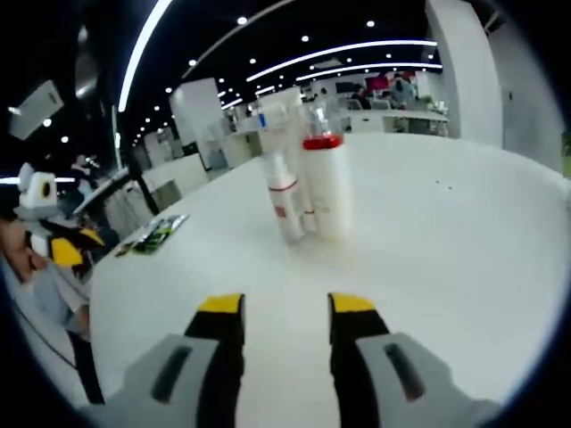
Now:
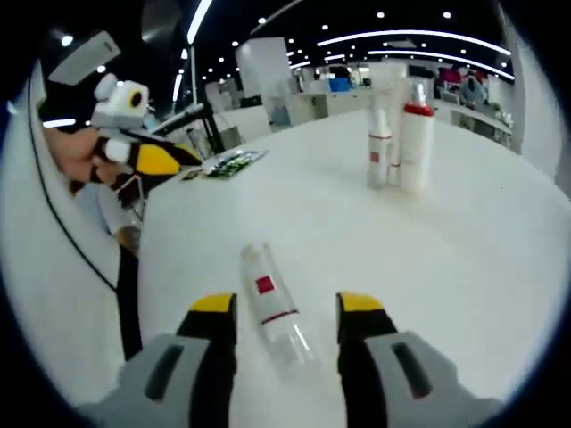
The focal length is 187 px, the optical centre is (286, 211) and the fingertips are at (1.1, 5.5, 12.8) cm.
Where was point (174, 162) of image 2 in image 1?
[77, 254]
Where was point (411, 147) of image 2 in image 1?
[322, 189]
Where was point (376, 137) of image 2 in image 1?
[277, 190]
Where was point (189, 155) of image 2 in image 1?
[95, 242]
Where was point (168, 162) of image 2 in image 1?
[73, 254]
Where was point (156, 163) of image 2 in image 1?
[66, 256]
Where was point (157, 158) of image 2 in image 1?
[65, 251]
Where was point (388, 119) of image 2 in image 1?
[288, 162]
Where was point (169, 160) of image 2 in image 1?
[73, 252]
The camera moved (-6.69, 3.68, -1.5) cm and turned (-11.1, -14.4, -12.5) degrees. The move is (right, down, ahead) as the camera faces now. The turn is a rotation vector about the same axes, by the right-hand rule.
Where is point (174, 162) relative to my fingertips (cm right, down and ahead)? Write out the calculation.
In image 1: (77, 254)
Lens distortion: too large to triangulate
Depth by eye ≈ 15.4 cm
Right of the camera ≈ -11.0 cm
Down from the camera ≈ -4.8 cm
From the fingertips = (right, down, depth) − fingertips = (-11.0, -4.8, 15.4) − (1.1, 5.5, 12.8) = (-12.1, -10.3, 2.6) cm
Between the fingers? no
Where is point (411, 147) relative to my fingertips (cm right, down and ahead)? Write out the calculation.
In image 1: (322, 189)
Lens distortion: too large to triangulate
Depth by eye ≈ 18.8 cm
Right of the camera ≈ 15.8 cm
Down from the camera ≈ -8.2 cm
From the fingertips = (right, down, depth) − fingertips = (15.8, -8.2, 18.8) − (1.1, 5.5, 12.8) = (14.7, -13.7, 6.0) cm
Between the fingers? no
